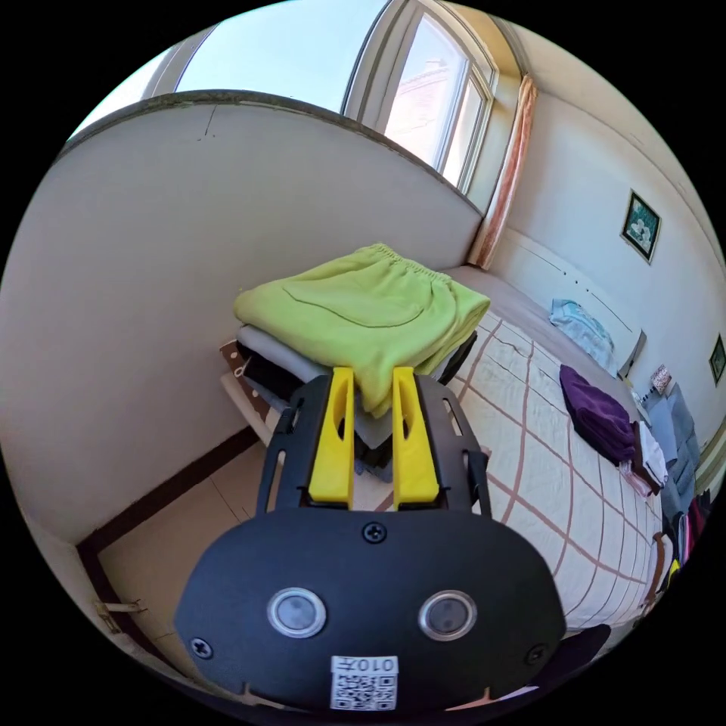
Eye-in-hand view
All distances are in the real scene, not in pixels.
how far between the spot at (206,525) and the spot at (188,414)
Answer:
roughly 529mm
At what distance from the camera does the spot at (525,271) appear?
Answer:
roughly 1716mm
Looking at this photo, is the spot at (463,195) or the spot at (550,383) farther from where the picture was taken?
Answer:
the spot at (463,195)
How far would I have to move to get from the spot at (525,271) to the spot at (293,234) in a straight line?
Answer:
roughly 2345mm
The spot at (435,498) and the spot at (293,234): which of them is farther from the lens?
Answer:
the spot at (293,234)
